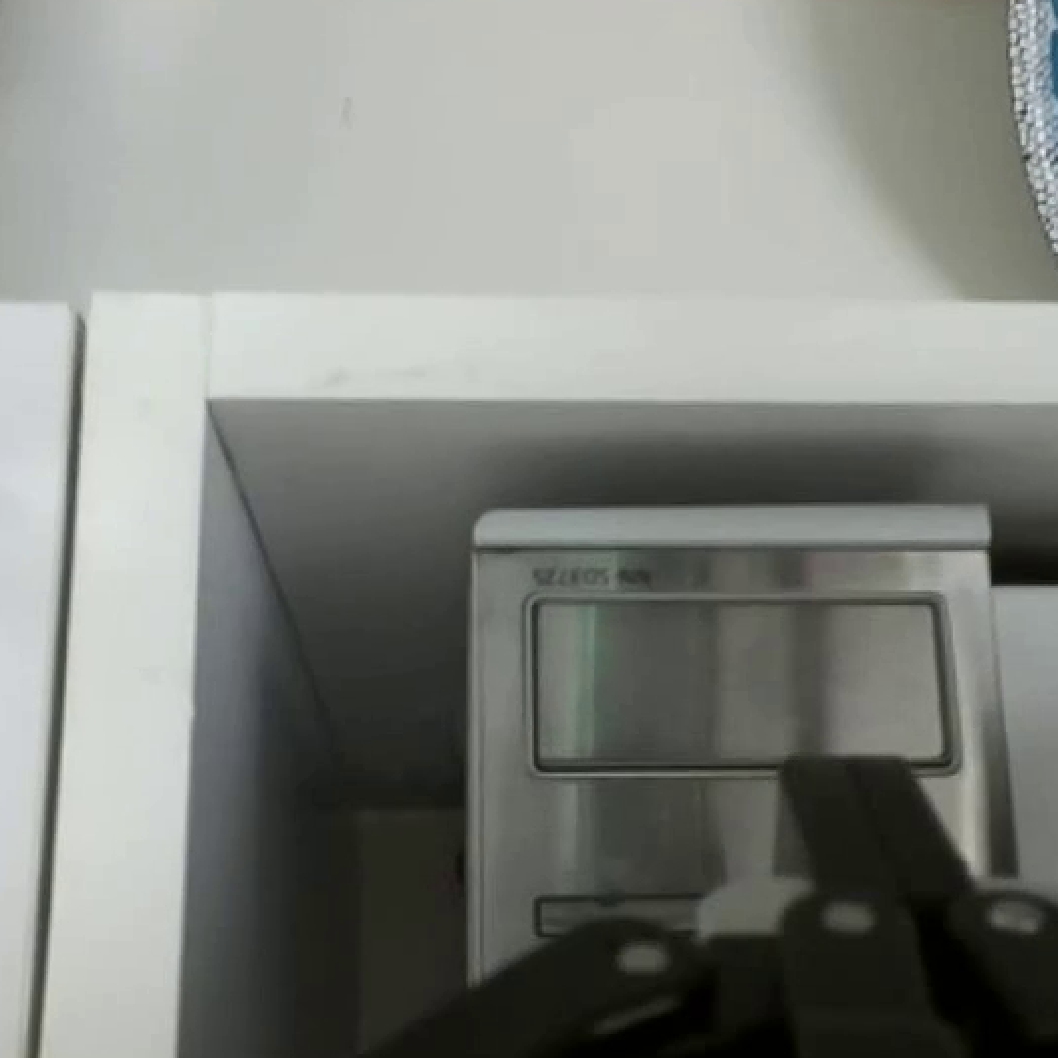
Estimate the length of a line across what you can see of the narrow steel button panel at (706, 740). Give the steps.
Actual size ≈ 8.2 cm
Opposite edges: (471, 743), (985, 738)
Size in the image = √((985 − 471)² + (743 − 738)²) = 514 px
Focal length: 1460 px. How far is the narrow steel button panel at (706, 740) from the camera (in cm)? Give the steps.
Distance = focal length × actual size / size in the image = 1460 × 8.2 / 514 = 23.3 cm
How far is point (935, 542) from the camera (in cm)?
24.2
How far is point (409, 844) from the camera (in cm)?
57.0
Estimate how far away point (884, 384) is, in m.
0.238
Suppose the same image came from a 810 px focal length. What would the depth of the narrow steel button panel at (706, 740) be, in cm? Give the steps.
Distance = focal length × actual size / size in the image = 810 × 8.2 / 514 = 12.9 cm
